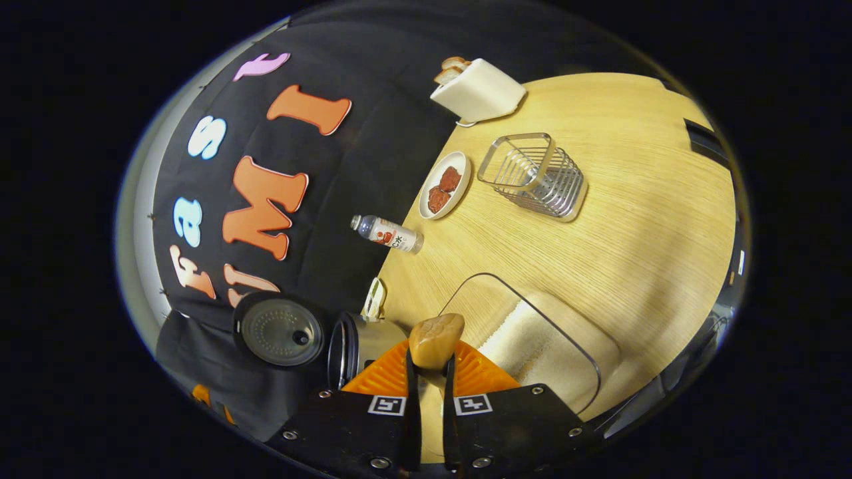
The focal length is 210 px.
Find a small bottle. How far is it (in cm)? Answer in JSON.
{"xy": [387, 234], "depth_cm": 48.9}
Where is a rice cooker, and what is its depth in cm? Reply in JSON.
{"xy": [359, 339], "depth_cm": 27.7}
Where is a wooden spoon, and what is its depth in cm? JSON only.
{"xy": [436, 340], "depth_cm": 10.0}
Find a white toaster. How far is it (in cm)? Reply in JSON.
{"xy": [476, 90], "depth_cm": 30.5}
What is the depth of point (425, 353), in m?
0.10
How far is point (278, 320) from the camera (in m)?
0.38
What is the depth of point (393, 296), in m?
0.61
